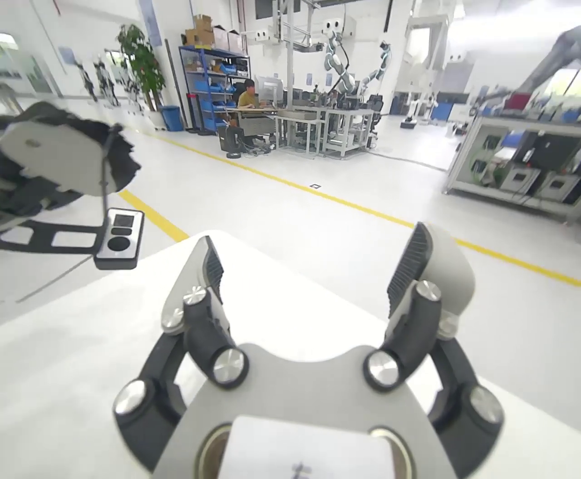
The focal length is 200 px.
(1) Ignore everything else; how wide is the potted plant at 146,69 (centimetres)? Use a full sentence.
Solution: The true width of the potted plant at 146,69 is 52.7 cm.
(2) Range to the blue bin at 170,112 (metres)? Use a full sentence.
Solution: The camera is separated from the blue bin at 170,112 by 4.457 m.
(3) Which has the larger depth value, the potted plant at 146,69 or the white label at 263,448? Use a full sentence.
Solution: Comparing how far the potted plant at 146,69 and the white label at 263,448 are from the camera, the farther is the potted plant.
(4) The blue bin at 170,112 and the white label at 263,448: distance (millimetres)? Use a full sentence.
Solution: The 3D distance between the blue bin at 170,112 and the white label at 263,448 comes to 5920 mm.
